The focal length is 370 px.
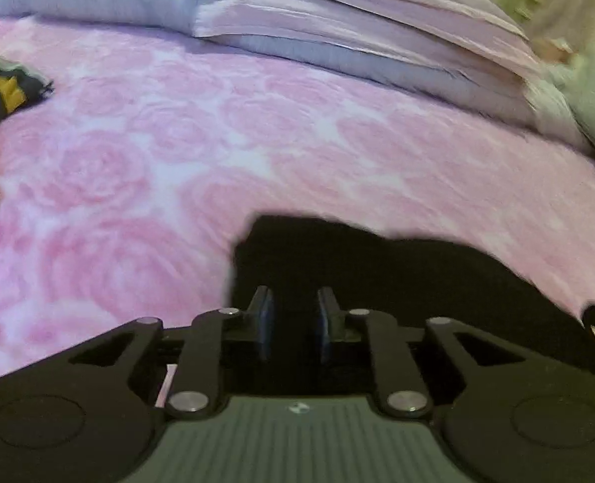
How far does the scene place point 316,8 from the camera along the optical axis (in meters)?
0.580

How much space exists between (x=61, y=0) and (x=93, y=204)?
0.615 m

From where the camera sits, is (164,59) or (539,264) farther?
(164,59)

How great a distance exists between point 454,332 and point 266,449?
5.8cm

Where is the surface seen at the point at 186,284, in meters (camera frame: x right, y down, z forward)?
(-0.070, 0.028, 0.228)

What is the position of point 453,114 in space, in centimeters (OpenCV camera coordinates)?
(31.8, -25.4, 68.0)

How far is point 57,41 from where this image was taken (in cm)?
50.1

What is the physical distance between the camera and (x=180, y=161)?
1.082 feet

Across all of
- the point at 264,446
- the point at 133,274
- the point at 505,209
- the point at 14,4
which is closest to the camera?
the point at 264,446

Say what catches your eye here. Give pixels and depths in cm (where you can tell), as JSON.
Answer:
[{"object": "pink rose bedspread", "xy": [170, 146], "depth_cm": 34.4}, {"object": "black garment", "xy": [360, 267]}]

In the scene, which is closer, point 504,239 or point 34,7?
point 504,239

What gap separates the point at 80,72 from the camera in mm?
430

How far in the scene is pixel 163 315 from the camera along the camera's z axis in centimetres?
20.5

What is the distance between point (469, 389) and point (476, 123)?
2.477ft

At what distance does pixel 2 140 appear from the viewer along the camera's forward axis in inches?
10.70

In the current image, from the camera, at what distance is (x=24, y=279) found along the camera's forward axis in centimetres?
18.5

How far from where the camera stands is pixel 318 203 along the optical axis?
33.5 centimetres

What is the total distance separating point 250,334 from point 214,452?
50 mm
